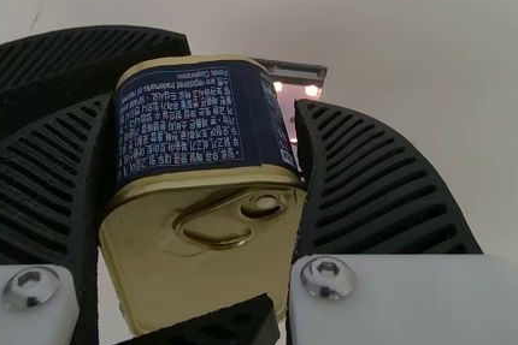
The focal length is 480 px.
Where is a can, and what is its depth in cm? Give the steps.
Position in the image: (200, 225)
Opposite edges: (111, 200), (300, 179)
Size in pixels = sqrt((300 - 111)**2 + (200 - 179)**2) = 190 px
Real size ~ 4.1 cm
Depth = focal length * real size / size in pixels = 480 * 4.1 / 190 = 10.4 cm
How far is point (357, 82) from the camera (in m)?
0.274
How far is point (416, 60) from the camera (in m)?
0.262
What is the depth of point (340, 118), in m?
0.111
